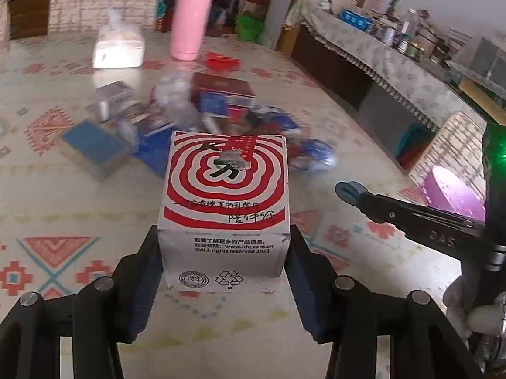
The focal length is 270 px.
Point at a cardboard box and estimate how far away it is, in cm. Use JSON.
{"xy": [225, 205], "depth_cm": 10.7}
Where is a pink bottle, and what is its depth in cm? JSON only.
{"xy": [193, 4], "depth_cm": 46.5}
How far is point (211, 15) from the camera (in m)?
3.663
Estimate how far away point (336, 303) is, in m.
0.071
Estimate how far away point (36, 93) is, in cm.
35.5
